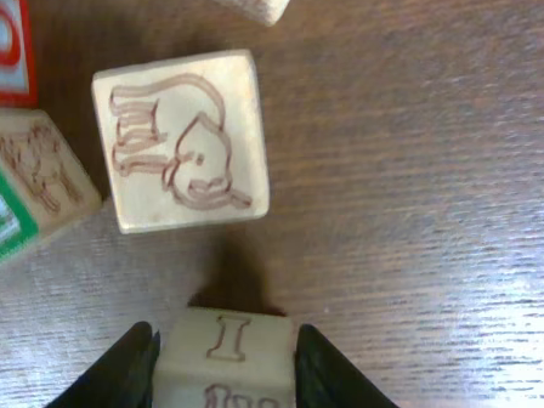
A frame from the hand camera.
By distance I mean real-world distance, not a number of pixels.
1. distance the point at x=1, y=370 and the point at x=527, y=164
About 162 millimeters.
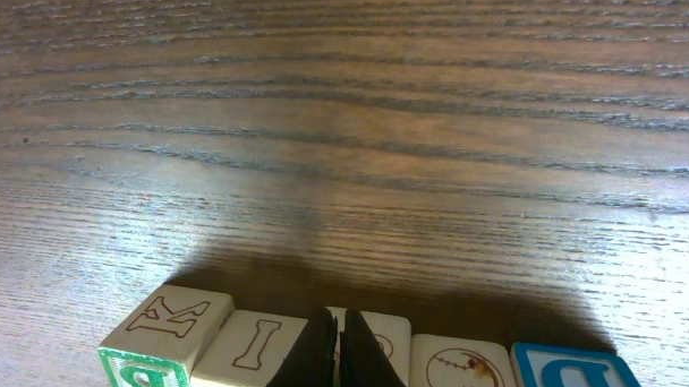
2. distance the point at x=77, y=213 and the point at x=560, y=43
About 155 millimeters.
